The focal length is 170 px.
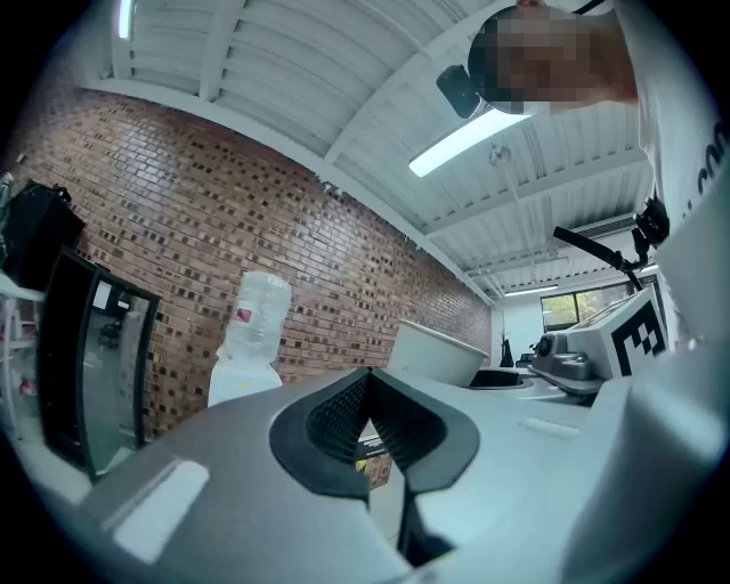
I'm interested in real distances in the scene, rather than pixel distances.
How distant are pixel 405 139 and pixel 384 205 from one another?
74.7cm

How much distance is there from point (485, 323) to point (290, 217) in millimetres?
4445

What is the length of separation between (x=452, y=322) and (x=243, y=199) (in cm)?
288.6

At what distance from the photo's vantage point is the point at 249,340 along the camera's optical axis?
618 mm

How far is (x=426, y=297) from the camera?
210.2 centimetres

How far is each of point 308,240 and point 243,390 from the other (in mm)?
1057

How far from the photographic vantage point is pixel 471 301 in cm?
316.1

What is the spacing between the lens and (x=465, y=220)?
6.199ft

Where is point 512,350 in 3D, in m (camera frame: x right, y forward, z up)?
(3.456, 3.195, -1.457)

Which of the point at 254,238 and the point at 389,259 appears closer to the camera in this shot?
the point at 254,238

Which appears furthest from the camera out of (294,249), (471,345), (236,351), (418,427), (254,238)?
(471,345)

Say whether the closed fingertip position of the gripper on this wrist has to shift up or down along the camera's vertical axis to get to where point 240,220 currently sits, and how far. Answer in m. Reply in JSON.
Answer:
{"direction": "up", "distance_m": 0.507}

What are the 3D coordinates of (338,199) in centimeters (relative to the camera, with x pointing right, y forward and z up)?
(-25.5, 148.5, 83.8)

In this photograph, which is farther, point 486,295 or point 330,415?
point 486,295

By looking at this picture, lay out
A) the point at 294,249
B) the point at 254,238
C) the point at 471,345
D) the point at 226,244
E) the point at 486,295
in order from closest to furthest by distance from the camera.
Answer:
the point at 226,244 < the point at 254,238 < the point at 294,249 < the point at 471,345 < the point at 486,295

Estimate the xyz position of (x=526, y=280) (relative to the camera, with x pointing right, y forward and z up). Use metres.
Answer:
(3.860, 3.248, 0.214)

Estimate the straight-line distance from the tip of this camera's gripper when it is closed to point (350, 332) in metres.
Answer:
1.289

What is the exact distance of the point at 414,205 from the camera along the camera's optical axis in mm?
2110

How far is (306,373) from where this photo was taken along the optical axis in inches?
42.62

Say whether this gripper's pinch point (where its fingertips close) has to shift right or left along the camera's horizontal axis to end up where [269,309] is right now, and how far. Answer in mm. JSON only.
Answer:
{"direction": "left", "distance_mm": 429}

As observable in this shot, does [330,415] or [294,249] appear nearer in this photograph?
[330,415]

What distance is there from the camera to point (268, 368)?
703 millimetres

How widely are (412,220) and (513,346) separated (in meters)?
3.785

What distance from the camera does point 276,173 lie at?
1141 mm

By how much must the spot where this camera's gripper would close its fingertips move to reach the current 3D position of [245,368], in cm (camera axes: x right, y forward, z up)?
(-51.2, 49.2, -28.5)

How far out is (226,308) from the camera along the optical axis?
2.788 feet

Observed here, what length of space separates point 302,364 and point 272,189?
4.265 ft
